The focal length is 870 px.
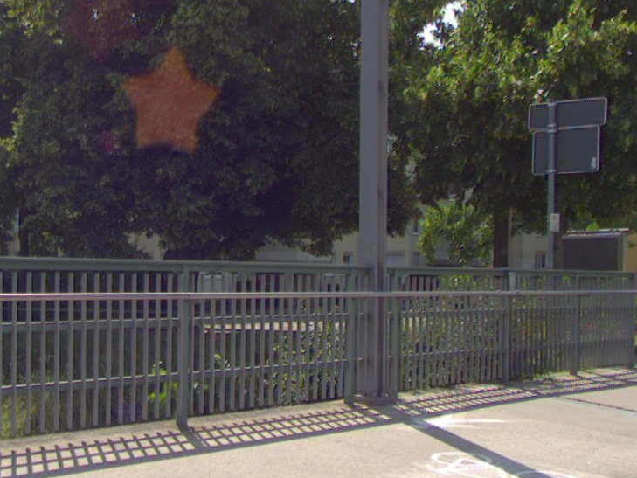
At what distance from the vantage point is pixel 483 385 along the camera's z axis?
1017 cm

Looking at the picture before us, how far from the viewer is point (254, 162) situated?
19.1 m

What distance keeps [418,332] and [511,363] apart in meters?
1.25

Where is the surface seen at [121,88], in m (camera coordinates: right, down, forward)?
(-4.16, -3.10, 18.12)

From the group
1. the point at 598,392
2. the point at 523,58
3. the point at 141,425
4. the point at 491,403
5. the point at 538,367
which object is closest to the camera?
the point at 491,403

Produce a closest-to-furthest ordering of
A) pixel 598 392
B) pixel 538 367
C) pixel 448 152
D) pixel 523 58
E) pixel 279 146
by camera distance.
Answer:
1. pixel 598 392
2. pixel 538 367
3. pixel 523 58
4. pixel 448 152
5. pixel 279 146

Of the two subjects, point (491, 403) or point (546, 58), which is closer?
point (491, 403)

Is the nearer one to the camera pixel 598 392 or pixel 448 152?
pixel 598 392

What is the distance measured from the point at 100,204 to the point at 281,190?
548cm

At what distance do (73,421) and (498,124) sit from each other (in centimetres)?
954

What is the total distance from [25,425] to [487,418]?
1140 cm

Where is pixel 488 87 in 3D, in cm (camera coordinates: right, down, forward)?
(286, -254, 1646)

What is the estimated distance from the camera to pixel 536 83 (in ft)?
53.3

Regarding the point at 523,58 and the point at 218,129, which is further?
the point at 218,129

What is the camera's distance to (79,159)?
702 inches

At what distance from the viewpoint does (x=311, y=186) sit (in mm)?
19911

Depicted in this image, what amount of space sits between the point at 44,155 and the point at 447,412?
11.5 m

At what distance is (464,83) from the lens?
16.6 meters

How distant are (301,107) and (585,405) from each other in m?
12.6

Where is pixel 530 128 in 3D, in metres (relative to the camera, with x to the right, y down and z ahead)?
(3.51, -1.81, 16.23)

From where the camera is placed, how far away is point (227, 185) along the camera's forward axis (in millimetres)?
19184

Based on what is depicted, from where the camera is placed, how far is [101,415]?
16.0 meters

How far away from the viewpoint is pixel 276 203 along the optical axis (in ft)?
69.7
